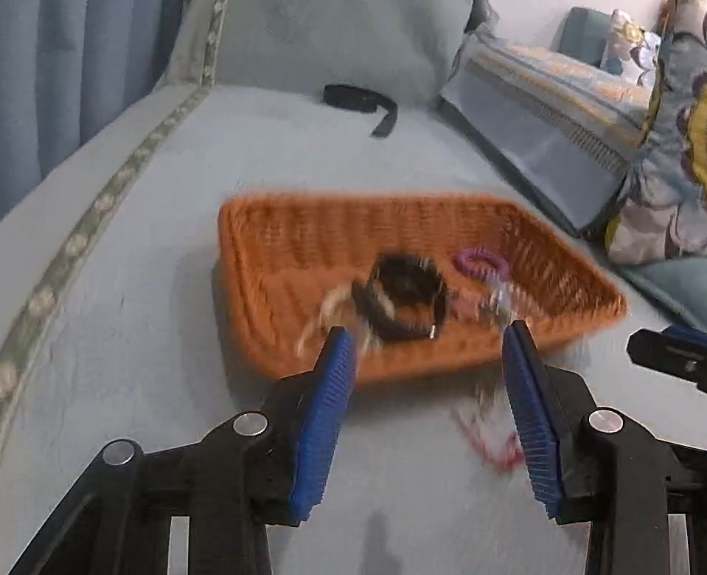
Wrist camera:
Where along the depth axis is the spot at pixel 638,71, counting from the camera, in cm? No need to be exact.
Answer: 104 centimetres
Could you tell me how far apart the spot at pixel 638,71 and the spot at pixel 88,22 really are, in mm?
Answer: 1410 millimetres
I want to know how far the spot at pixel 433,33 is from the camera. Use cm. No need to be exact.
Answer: 105 centimetres
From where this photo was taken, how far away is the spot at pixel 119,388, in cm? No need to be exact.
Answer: 26 centimetres
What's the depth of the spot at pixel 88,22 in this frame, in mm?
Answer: 595 millimetres
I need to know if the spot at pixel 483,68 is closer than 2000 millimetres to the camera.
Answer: yes
